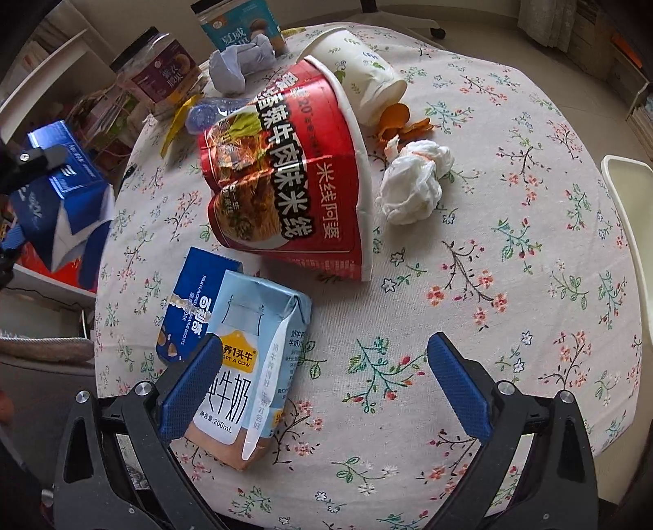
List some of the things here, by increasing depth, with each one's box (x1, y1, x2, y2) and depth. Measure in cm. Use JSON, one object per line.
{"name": "red instant noodle bucket", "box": [199, 56, 373, 281], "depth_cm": 11.3}
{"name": "crumpled white tissue", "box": [376, 137, 454, 225], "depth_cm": 13.1}
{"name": "teal snack package", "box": [186, 271, 312, 469], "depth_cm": 13.7}
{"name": "white paper cup", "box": [298, 27, 407, 126], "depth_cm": 14.6}
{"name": "teal snack package", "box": [155, 247, 242, 362], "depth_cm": 16.3}
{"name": "orange peel", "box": [378, 128, 400, 143], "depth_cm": 16.6}
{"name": "orange peel", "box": [377, 103, 410, 142], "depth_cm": 17.0}
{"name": "orange peel", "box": [399, 117, 433, 136], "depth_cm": 17.0}
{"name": "orange peel", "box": [399, 124, 433, 144], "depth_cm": 17.3}
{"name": "crumpled white tissue", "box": [209, 34, 275, 95], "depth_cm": 21.0}

